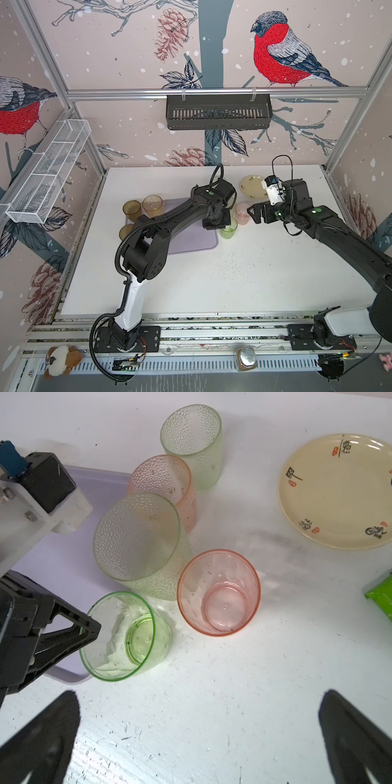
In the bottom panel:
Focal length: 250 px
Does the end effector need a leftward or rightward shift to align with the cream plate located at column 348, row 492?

right

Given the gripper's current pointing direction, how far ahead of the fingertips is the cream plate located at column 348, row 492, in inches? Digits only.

9.5

